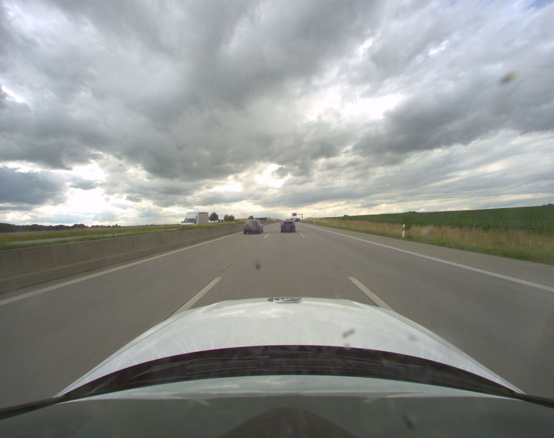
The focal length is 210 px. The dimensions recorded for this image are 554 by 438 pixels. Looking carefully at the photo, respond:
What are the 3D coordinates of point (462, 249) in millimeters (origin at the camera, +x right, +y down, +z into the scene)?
(8742, 1407, 9693)

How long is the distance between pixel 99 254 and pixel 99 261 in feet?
0.72

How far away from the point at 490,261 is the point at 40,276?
1333 centimetres

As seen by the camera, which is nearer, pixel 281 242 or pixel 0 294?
pixel 0 294

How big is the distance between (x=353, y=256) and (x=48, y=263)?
376 inches

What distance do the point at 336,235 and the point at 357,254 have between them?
398 inches

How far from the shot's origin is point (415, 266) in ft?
21.0

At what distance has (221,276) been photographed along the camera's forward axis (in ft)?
18.8

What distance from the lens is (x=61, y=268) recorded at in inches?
237

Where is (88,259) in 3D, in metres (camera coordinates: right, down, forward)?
(-5.99, 1.26, 6.82)

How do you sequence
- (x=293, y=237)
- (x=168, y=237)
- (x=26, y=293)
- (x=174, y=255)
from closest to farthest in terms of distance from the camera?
(x=26, y=293) → (x=174, y=255) → (x=168, y=237) → (x=293, y=237)

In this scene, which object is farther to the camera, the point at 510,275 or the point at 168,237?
the point at 168,237

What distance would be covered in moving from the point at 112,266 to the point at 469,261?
12.1m

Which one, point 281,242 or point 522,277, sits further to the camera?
point 281,242

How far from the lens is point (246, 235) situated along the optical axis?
2110cm

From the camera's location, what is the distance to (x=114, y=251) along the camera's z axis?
7935 millimetres

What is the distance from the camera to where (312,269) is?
6.35 m

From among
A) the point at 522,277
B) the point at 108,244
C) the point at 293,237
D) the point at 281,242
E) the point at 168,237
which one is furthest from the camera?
the point at 293,237

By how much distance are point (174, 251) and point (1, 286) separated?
6039 millimetres

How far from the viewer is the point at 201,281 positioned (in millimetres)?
5309

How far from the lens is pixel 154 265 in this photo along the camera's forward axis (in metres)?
7.43

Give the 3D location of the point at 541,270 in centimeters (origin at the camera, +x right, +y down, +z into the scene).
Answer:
(728, 141, 561)

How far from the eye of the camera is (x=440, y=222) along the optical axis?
33.0m
